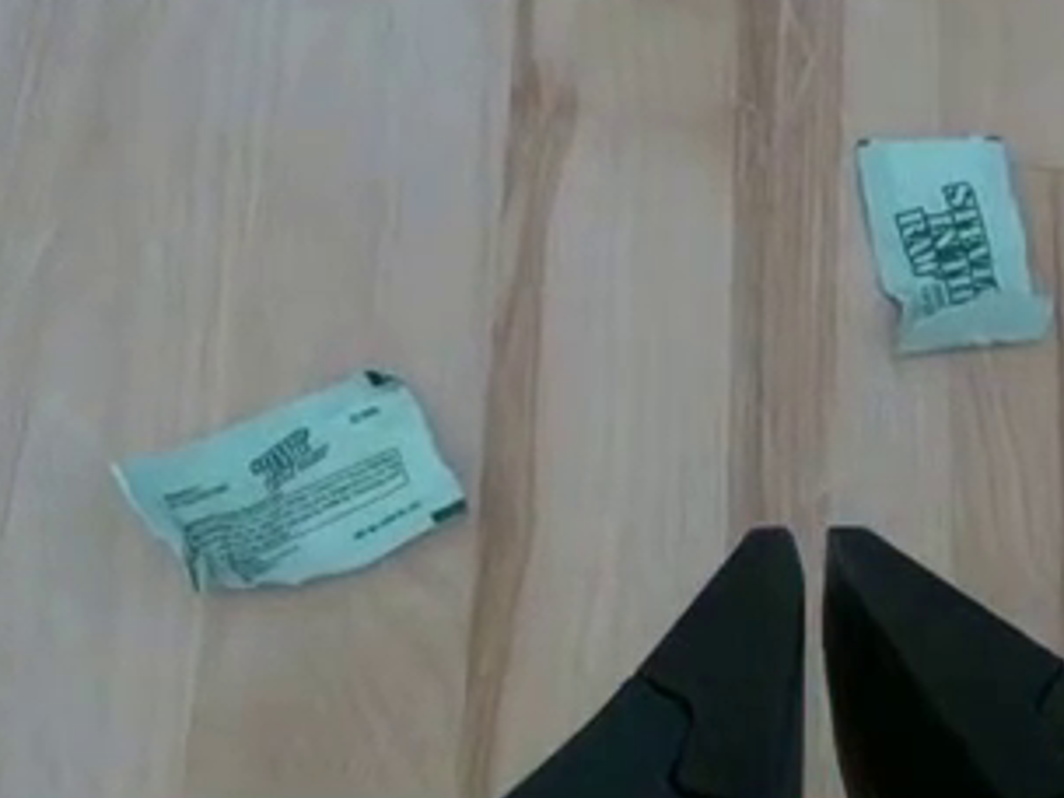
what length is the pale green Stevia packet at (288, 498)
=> 4.8 cm
